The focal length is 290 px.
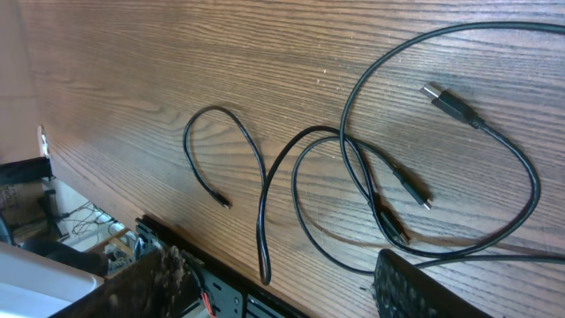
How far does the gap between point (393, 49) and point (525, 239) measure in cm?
17.2

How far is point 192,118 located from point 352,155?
215 mm

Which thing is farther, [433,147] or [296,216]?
[296,216]

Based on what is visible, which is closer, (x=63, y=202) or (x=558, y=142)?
(x=558, y=142)

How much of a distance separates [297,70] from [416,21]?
0.107 m

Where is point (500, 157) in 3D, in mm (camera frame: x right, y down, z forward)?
(158, 0, 203)

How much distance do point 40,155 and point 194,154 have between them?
560 mm

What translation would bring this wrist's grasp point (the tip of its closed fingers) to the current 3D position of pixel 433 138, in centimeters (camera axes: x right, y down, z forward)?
(12.1, -5.0, 13.0)

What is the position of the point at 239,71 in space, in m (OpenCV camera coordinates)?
(-0.044, -0.094, 0.313)

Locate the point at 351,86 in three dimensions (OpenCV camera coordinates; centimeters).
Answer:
(6.3, -6.2, 25.0)

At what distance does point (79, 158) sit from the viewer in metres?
0.607

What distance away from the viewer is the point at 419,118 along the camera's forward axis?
0.743 ft

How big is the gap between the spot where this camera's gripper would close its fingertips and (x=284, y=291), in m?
0.296

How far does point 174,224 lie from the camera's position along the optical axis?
462mm

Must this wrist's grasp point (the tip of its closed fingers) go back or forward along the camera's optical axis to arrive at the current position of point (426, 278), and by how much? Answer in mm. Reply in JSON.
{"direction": "back", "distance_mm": 23}

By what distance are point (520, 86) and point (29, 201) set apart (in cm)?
434.0

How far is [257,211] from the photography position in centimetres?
35.0

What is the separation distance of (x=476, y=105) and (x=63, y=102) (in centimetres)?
70.4

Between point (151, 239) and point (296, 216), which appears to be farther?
point (151, 239)

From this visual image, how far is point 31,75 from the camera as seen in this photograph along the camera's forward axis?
635 mm

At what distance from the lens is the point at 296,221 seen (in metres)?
0.322

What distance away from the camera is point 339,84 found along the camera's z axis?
0.256 metres

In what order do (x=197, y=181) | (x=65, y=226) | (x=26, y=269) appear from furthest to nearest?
(x=65, y=226) → (x=197, y=181) → (x=26, y=269)

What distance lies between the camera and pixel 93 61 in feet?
1.573

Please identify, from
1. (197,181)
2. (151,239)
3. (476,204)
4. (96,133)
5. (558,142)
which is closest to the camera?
(558,142)

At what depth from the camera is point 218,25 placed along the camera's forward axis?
31.4cm

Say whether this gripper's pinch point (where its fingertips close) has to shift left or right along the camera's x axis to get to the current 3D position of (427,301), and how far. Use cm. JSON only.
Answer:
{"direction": "right", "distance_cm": 3.4}
